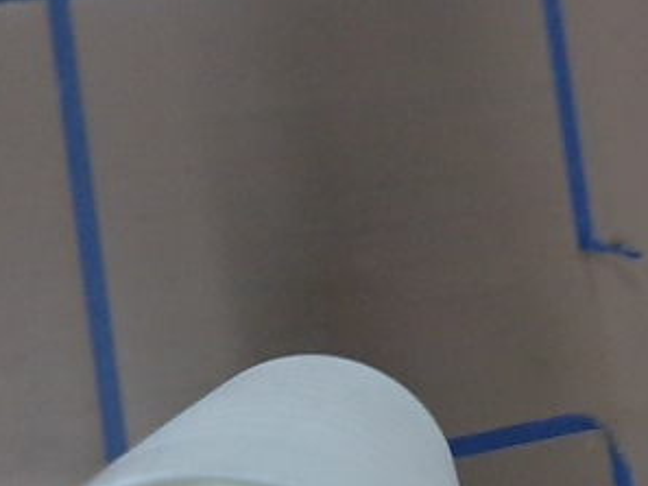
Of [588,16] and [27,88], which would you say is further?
[588,16]

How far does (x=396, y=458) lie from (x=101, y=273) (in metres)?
0.321

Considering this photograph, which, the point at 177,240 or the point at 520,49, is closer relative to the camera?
the point at 177,240

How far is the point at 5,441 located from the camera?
0.456m

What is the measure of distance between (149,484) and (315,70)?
1.231 ft

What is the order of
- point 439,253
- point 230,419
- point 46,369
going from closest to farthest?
point 230,419 → point 46,369 → point 439,253

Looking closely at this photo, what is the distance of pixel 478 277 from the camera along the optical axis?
496 mm

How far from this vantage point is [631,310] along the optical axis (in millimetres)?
505

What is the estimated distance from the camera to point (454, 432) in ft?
1.589

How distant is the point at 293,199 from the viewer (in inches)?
19.24

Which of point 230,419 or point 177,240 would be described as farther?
point 177,240

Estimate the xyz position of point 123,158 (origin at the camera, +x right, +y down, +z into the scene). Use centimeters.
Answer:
(-9.2, -3.9, 48.0)

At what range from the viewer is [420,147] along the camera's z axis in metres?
0.501

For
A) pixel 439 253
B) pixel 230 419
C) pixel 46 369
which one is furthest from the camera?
pixel 439 253

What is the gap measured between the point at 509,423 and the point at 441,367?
4.4 cm

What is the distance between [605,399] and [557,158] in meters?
0.125

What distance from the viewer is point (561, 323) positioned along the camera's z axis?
49.9 centimetres

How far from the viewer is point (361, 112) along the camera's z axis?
49.9 cm

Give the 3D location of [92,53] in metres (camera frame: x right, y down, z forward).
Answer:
(-0.106, -0.087, 0.485)

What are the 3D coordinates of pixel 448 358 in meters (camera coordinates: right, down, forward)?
(0.061, 0.056, 0.488)

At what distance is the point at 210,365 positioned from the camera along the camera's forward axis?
18.61 inches

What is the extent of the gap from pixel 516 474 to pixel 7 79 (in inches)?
11.86

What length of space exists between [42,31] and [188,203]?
102 millimetres
